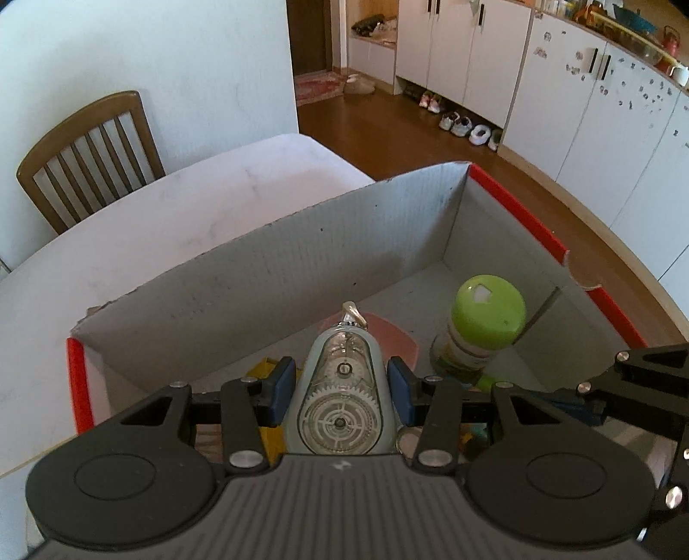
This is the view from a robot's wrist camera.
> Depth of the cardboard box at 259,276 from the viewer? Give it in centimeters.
I'd say 18.5 centimeters.
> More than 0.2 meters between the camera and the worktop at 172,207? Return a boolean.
true
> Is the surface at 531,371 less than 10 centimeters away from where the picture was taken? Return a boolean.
false
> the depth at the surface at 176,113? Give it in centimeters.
The surface at 176,113 sits about 83.8 centimeters away.
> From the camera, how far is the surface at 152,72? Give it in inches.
Depth: 26.9 inches.
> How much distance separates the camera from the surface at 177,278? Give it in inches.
6.0 inches, roughly.
